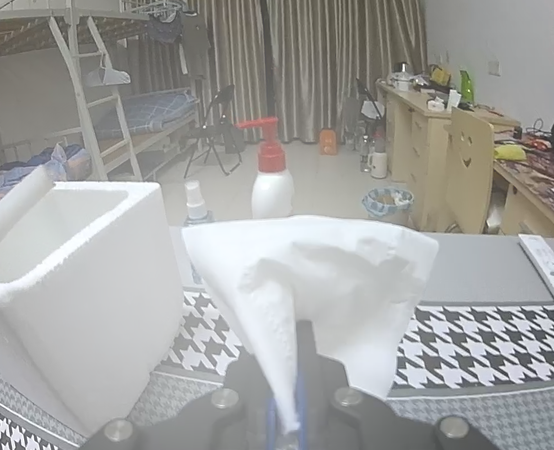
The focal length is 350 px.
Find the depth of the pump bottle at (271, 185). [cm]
33.1 cm.
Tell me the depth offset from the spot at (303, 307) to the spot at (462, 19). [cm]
196.3 cm.
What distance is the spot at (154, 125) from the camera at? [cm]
292.8 cm.
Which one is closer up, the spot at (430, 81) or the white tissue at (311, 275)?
The white tissue at (311, 275).
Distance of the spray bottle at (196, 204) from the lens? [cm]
39.0 cm.
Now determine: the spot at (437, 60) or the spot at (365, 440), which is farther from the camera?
The spot at (437, 60).
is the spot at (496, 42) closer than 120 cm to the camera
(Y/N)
N.
